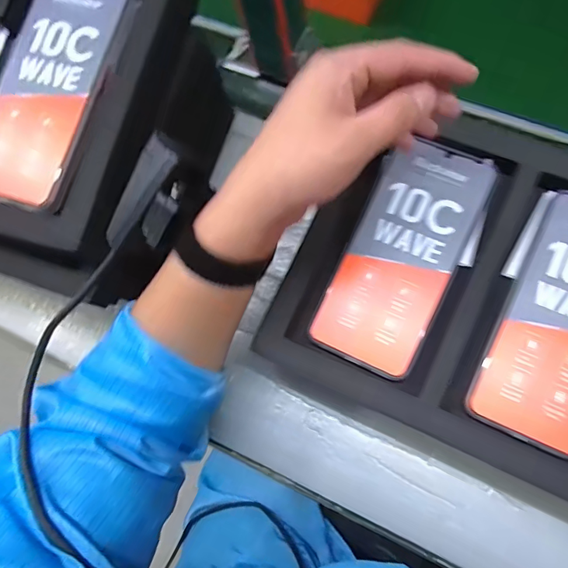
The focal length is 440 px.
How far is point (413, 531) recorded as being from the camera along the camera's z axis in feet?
1.170

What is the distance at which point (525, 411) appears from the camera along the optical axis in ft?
0.924

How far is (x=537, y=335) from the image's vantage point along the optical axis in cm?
28.9

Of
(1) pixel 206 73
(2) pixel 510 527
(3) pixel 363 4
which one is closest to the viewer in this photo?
(2) pixel 510 527

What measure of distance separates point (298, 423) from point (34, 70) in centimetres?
34.0

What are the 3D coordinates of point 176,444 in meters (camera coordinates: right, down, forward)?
(-0.077, 0.118, 0.318)

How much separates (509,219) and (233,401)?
27.6 centimetres

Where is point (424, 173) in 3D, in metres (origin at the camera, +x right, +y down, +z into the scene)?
(0.106, -0.081, 0.333)

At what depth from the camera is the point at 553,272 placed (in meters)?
0.299

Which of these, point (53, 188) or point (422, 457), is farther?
point (422, 457)

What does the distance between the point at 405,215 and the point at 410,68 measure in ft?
0.357

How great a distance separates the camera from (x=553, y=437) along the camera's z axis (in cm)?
27.3

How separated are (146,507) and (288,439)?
0.452 feet

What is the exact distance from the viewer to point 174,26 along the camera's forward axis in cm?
33.7

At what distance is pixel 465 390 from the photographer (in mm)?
297

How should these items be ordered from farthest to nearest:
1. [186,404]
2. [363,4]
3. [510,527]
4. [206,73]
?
[363,4] → [206,73] → [510,527] → [186,404]

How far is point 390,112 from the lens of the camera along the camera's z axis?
0.726ft

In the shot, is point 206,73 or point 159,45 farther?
point 206,73

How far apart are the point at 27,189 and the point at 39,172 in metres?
0.014

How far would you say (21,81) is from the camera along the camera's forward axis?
13.53 inches

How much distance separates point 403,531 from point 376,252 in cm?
24.0

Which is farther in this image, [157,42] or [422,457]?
[422,457]

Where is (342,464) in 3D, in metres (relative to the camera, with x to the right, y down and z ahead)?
(0.052, 0.160, 0.375)
